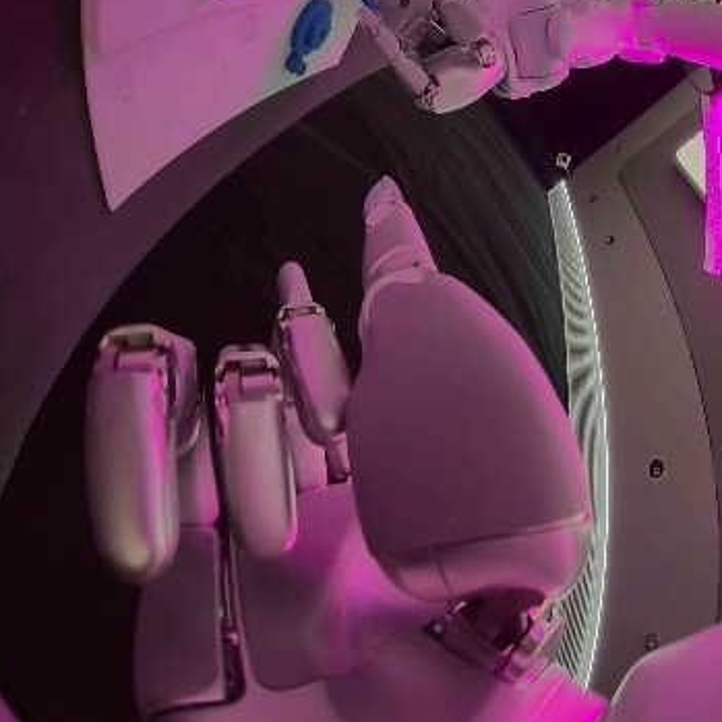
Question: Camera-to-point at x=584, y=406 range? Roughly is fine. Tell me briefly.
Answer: The point at x=584, y=406 sits about 1.3 metres away.

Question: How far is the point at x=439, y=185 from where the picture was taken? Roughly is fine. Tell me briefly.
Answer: 1.1 metres.

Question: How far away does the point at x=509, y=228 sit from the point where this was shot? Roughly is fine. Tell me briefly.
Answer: The camera is 1.5 metres from the point at x=509, y=228.

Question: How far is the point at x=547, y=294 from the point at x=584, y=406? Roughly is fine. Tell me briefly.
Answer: approx 0.7 metres

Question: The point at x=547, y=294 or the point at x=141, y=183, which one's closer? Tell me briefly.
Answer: The point at x=141, y=183 is closest.

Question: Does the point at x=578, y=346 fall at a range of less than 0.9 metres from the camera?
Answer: no

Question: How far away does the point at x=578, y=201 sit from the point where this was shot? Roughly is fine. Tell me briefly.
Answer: The depth is 2.0 metres.

